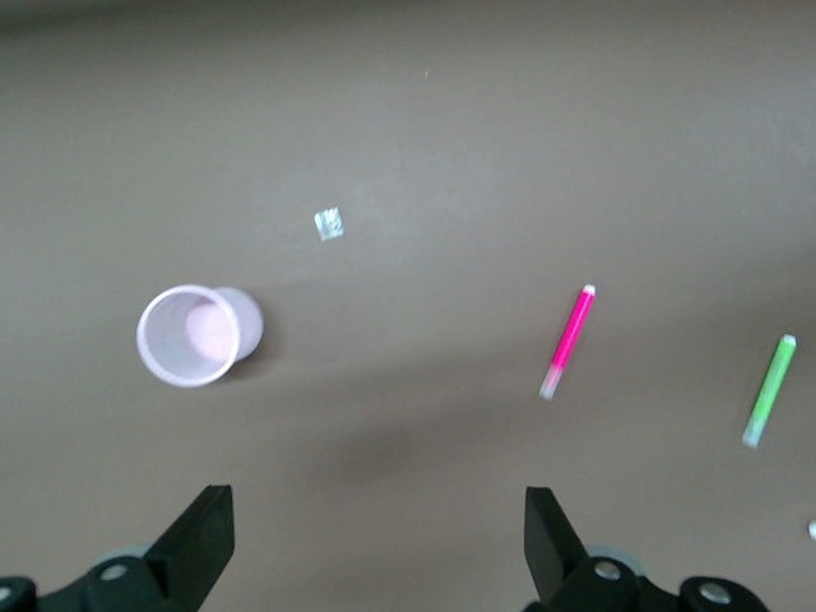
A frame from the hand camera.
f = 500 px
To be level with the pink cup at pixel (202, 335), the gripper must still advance 36.3 centimetres.
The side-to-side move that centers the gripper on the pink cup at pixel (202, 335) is 21.4 centimetres to the left.
